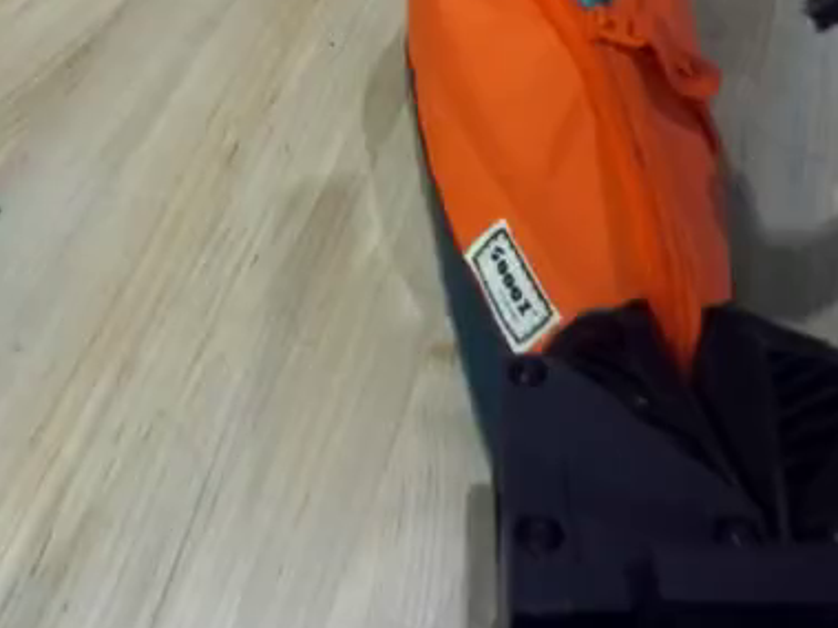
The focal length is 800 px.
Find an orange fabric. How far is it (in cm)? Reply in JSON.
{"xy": [564, 89], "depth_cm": 21.5}
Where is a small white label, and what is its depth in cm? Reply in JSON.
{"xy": [525, 312], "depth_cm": 22.5}
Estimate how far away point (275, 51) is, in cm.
34.0
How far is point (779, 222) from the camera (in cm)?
30.0
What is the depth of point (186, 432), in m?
0.258
